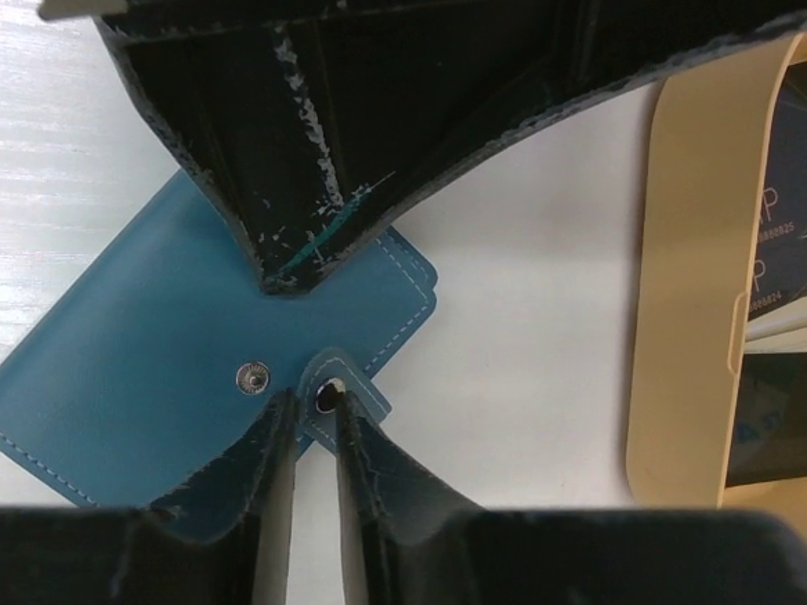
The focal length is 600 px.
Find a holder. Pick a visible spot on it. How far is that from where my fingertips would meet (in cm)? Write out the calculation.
Where the fingertips would meet: pixel (313, 401), depth: about 15.0 cm
Holder: pixel (140, 388), depth: about 14.6 cm
Ahead = object depth - fingertip depth = 14.6 - 15.0 = -0.4 cm
Right of the fingertips: about -4.2 cm
Down from the fingertips: about -0.3 cm
Distance = sqrt(ahead^2 + right^2 + down^2) = sqrt((-0.4)^2 + (-4.2)^2 + (-0.3)^2) = 4.2 cm
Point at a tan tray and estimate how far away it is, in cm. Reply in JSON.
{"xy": [692, 276], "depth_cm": 18.1}
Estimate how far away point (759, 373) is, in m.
0.213
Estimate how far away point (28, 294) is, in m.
0.148
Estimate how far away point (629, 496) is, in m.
0.231
